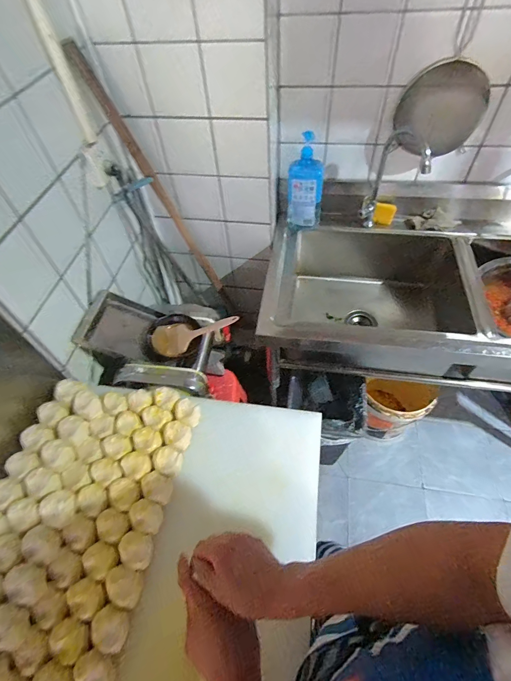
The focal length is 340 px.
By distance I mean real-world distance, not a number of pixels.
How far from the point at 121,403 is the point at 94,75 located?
2.514ft

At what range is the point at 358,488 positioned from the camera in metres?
1.406

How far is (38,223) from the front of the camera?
27.65 inches

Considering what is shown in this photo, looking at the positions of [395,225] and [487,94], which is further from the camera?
[395,225]

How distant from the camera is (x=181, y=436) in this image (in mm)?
693

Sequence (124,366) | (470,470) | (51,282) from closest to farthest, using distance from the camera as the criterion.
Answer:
1. (51,282)
2. (124,366)
3. (470,470)

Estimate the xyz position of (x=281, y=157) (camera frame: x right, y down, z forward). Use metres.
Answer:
(0.085, -0.607, 1.129)

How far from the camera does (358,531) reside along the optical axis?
1333 millimetres

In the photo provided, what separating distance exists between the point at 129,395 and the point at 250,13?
0.849 m

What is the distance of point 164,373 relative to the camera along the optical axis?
854 mm

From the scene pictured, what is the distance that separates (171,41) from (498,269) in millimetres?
1158

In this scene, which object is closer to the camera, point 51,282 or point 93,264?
point 51,282

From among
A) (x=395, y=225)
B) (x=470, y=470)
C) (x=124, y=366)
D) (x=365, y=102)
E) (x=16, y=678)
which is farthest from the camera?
(x=470, y=470)

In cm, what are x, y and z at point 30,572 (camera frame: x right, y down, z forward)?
(-36.0, 37.1, 54.4)

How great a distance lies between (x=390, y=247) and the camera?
1319 millimetres

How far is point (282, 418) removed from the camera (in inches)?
28.87

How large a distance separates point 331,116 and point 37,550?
1267mm

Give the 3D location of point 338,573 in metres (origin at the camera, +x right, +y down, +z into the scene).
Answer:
(0.093, 0.262, 0.383)

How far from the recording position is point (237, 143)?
91.0cm

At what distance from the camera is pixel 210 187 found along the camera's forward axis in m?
1.031

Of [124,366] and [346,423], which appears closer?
[124,366]

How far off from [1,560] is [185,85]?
1049 millimetres

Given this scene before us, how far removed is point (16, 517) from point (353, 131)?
1.274 metres
